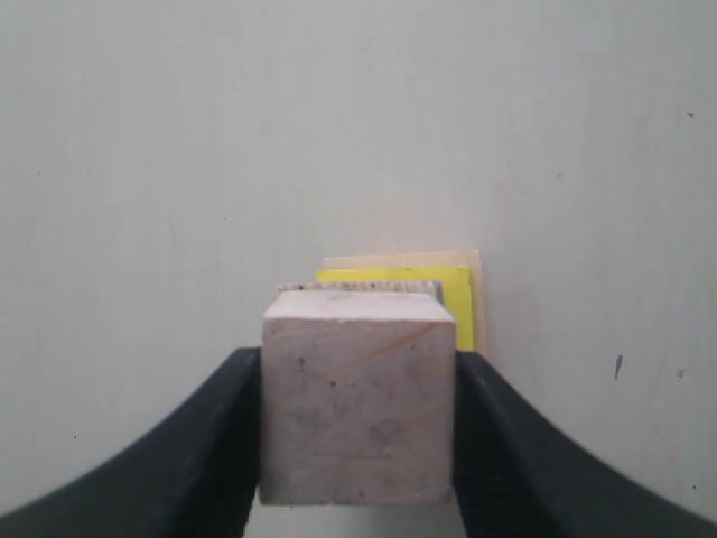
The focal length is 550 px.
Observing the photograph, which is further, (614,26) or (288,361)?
(614,26)

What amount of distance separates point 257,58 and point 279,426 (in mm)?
326

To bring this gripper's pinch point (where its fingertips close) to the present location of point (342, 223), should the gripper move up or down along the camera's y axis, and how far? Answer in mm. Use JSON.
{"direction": "up", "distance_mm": 45}

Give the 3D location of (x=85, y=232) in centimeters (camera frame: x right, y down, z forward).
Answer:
(-19.5, -0.8, 40.1)

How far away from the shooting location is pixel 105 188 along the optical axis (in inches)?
15.77

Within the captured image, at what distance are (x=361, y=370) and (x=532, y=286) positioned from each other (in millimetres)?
249

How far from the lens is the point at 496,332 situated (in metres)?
0.335

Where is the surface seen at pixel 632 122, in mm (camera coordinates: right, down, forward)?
(163, -72, 330)

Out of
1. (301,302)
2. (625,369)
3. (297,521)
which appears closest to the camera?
(301,302)

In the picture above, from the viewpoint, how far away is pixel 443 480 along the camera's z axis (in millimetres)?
107

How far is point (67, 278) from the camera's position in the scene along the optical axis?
15.77 inches

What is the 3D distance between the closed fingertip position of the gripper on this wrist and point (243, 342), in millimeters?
263

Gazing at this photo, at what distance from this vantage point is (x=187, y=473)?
72 mm

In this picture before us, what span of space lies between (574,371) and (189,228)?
0.868 feet

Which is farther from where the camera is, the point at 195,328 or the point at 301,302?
the point at 195,328

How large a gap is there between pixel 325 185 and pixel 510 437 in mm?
295

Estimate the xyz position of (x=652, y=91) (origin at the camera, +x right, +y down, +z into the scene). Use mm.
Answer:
(175, -90, 329)

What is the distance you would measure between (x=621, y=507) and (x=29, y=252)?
438 mm

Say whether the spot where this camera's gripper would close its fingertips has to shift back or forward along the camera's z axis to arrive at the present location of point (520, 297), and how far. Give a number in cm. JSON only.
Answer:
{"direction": "forward", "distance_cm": 21.5}

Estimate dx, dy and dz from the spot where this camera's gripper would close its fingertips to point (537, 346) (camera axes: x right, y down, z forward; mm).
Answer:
(106, 29, 210)

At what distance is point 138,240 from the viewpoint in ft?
1.285

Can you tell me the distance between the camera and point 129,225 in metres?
0.394

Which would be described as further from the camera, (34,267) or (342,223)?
(34,267)

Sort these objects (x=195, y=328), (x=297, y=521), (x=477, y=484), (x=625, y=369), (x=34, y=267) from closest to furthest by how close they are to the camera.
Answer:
(x=477, y=484) < (x=625, y=369) < (x=297, y=521) < (x=195, y=328) < (x=34, y=267)

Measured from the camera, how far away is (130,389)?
383 millimetres

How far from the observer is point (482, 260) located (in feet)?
1.119
